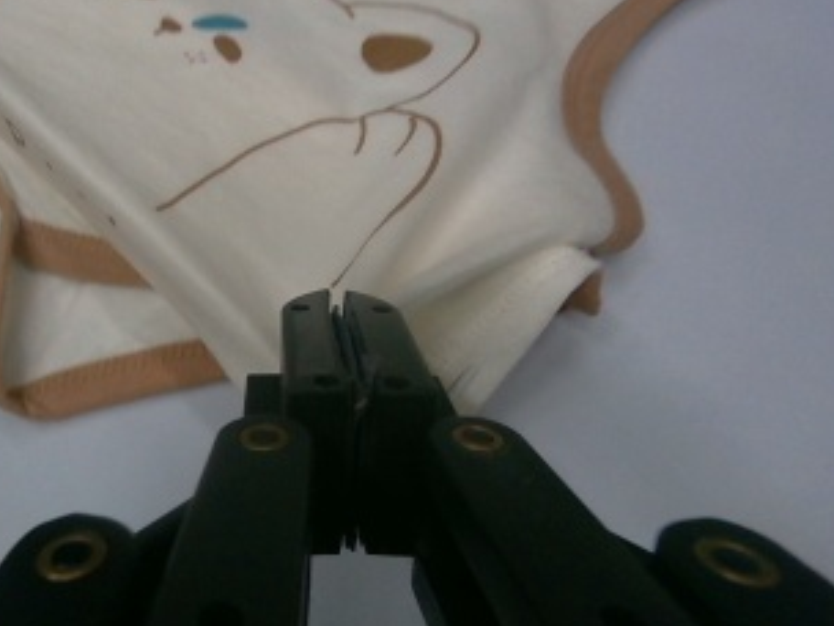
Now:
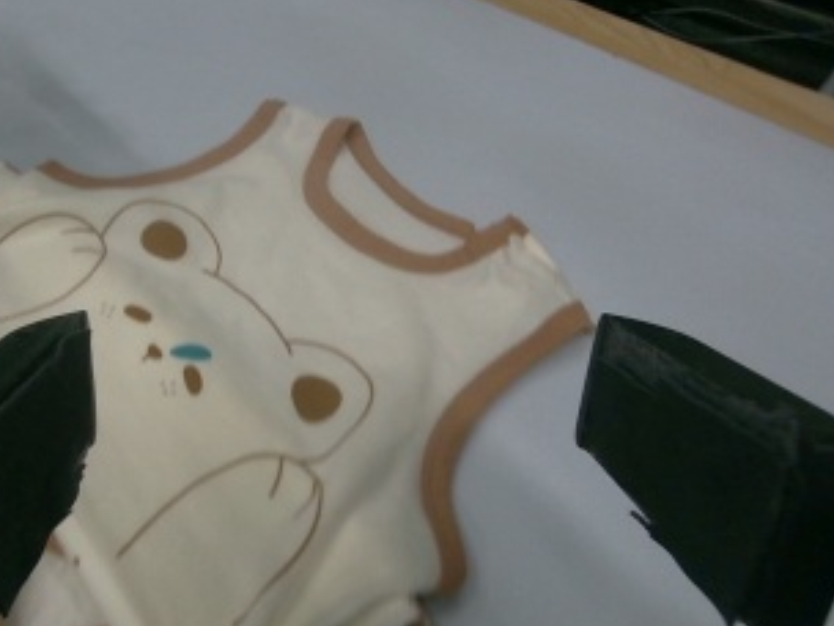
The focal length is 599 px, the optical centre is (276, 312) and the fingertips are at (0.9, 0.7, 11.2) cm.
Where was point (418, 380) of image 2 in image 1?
[535, 18]
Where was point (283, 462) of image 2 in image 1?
[366, 121]
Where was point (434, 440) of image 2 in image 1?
[572, 75]
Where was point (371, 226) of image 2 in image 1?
out of view
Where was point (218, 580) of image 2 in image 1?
[295, 236]
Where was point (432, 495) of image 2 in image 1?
[581, 135]
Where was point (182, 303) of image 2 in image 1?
out of view
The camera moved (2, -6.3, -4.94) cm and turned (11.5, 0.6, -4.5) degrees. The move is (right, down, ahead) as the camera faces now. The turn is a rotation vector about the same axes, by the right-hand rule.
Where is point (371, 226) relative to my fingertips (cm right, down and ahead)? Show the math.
Same point in image 1: out of view, so can't triangulate
Depth by eye ≈ 30.0 cm
Right of the camera = (x - centre x) × depth / focal length = (371 - 276) × 30.0 / 599 = 4.8 cm
Down from the camera = (y - centre y) × depth / focal length = (226 - 312) × 30.0 / 599 = -4.3 cm
From the fingertips = (right, down, depth) - fingertips = (4.8, -4.3, 30.0) - (0.9, 0.7, 11.2) = (3.9, -5.0, 18.8) cm
Would closing now pinch that exact spot? no
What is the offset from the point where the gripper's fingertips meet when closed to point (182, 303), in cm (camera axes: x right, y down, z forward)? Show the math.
Same point in image 1: out of view, so can't triangulate
Depth by eye ≈ 27.2 cm
Right of the camera = (x - centre x) × depth / focal length = (182 - 276) × 27.2 / 599 = -4.3 cm
Down from the camera = (y - centre y) × depth / focal length = (303 - 312) × 27.2 / 599 = -0.4 cm
From the fingertips = (right, down, depth) - fingertips = (-4.3, -0.4, 27.2) - (0.9, 0.7, 11.2) = (-5.2, -1.1, 16.0) cm
Would closing now pinch that exact spot? no
